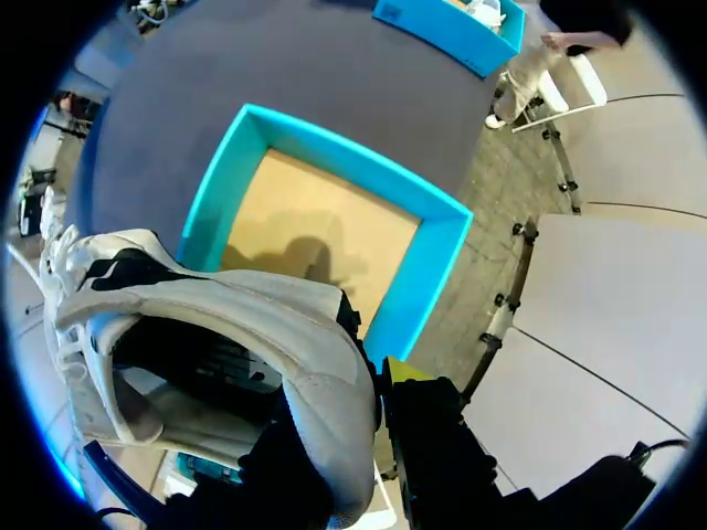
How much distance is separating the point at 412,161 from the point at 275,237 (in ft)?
0.87

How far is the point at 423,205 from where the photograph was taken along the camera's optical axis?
1.015ft

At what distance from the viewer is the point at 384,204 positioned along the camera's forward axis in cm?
37.0

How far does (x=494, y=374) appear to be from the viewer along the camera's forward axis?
136.1 centimetres

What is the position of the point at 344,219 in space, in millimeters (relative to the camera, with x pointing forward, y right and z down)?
(362, -39, -84)

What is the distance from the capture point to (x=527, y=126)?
1.12 metres

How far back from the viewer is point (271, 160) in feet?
1.04

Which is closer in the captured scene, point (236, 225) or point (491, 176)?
point (236, 225)

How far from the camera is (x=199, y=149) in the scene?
0.28m

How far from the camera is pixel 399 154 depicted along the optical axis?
36.3 cm

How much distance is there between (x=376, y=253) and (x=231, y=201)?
24.2cm

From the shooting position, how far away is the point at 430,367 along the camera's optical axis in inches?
56.86

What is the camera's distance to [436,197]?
0.25 metres

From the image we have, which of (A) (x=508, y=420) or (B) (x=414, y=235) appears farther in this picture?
(A) (x=508, y=420)

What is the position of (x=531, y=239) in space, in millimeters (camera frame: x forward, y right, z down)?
(1352, 1164, -233)

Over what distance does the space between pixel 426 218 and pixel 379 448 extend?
194.5 cm

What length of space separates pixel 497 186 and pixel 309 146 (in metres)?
1.46

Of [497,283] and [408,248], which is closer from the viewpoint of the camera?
[408,248]

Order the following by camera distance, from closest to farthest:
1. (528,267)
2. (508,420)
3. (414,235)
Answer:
(414,235) → (508,420) → (528,267)

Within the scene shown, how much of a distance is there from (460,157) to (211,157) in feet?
1.49

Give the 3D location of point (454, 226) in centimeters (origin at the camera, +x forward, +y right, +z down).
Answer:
(28.0, 11.0, -5.8)

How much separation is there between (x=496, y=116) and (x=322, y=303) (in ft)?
5.56

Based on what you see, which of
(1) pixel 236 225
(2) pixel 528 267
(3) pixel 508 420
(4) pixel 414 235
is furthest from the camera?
(2) pixel 528 267
